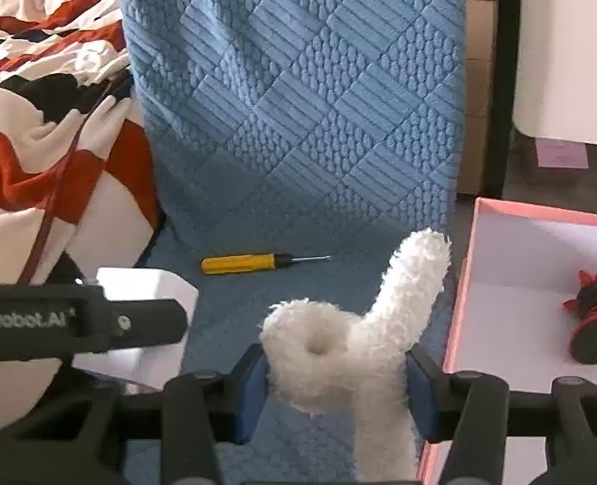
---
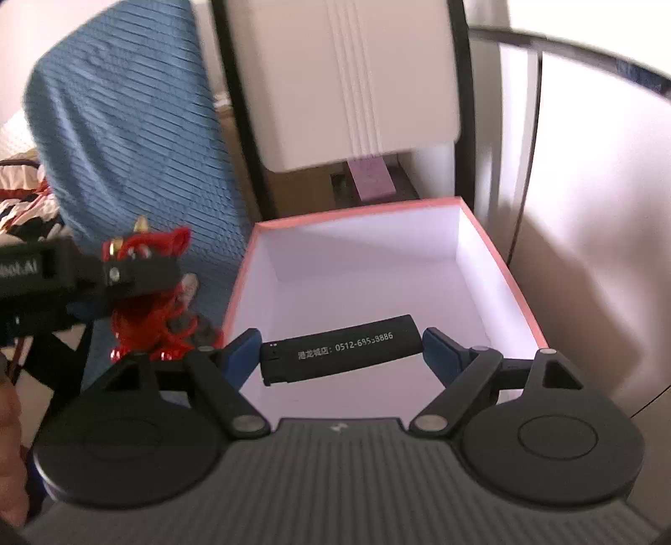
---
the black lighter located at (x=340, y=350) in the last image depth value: 127 mm.
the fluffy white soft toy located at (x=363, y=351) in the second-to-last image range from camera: 130 mm.
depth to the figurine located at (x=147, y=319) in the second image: 138 mm.
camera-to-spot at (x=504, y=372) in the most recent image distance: 79 mm.
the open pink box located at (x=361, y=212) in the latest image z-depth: 439 mm.
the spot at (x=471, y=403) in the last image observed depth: 61 mm.
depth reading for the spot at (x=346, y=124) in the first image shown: 459 mm.
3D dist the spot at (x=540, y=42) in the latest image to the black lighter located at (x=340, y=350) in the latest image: 447 mm.
